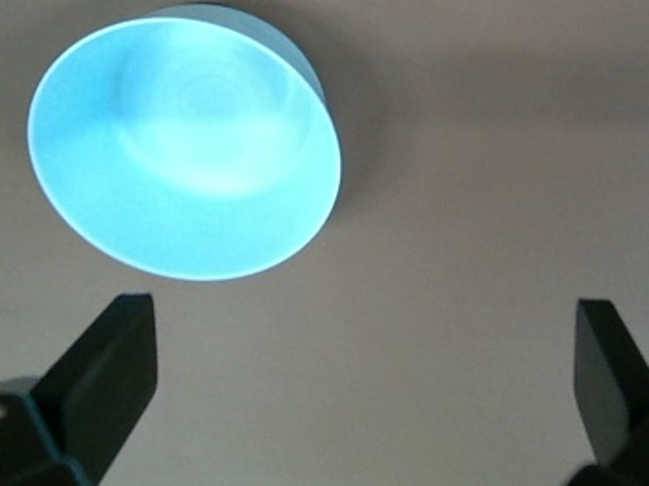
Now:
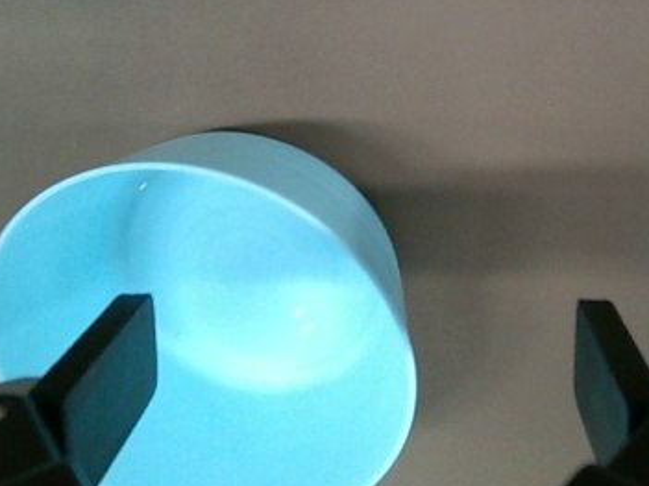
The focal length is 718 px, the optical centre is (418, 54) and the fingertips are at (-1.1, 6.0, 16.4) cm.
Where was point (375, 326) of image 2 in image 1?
[307, 148]
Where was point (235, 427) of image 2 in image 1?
[201, 221]
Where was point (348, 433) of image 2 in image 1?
[283, 219]
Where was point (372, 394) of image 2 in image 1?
[302, 194]
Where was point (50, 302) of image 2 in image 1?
[63, 132]
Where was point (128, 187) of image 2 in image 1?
[126, 44]
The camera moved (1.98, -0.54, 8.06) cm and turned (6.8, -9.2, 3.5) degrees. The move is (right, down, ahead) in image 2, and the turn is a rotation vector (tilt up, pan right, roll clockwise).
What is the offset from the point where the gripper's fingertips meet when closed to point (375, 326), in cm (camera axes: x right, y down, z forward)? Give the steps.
Same point in image 1: (307, 148)
Lens distortion: small
Without the rotation = (307, 148) rotated by (-6.8, 9.2, -3.5) degrees = (431, 238)
Disparity in y = 238 - 326 = -88 px
Pixels from centre = 238 - 54 = 184 px
Depth = (focal length · move down - pixels from centre · move ahead) / disparity = (718 · (-0.54) - 184 · 8.06) / (-88) = (-387.72 - 1483.04) / (-88) = -1870.76 / (-88) = 21.3 cm
Right of the camera = (x - centre x) · depth / focal length = (375 - 418) · 21.3 / 718 = -1.3 cm
Down from the camera = (y - centre y) · depth / focal length = (326 - 54) · 21.3 / 718 = 8.1 cm
From the fingertips = (right, down, depth) - fingertips = (-1.3, 8.1, 21.3) - (-1.1, 6.0, 16.4) = (-0.2, 2.1, 4.9) cm
Between the fingers? no
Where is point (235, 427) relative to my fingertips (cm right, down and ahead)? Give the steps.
Same point in image 1: (201, 221)
Lens distortion: small
Without the rotation = (201, 221) rotated by (-6.8, 9.2, -3.5) degrees = (330, 316)
Disparity in y = 316 - 427 = -111 px
Pixels from centre = 316 - 54 = 262 px
Depth = (focal length · move down - pixels from centre · move ahead) / disparity = (718 · (-0.54) - 262 · 8.06) / (-111) = (-387.72 - 2111.72) / (-111) = -2499.44 / (-111) = 22.5 cm
Right of the camera = (x - centre x) · depth / focal length = (235 - 418) · 22.5 / 718 = -5.7 cm
Down from the camera = (y - centre y) · depth / focal length = (427 - 54) · 22.5 / 718 = 11.7 cm
From the fingertips = (right, down, depth) - fingertips = (-5.7, 11.7, 22.5) - (-1.1, 6.0, 16.4) = (-4.6, 5.7, 6.1) cm
Between the fingers? no
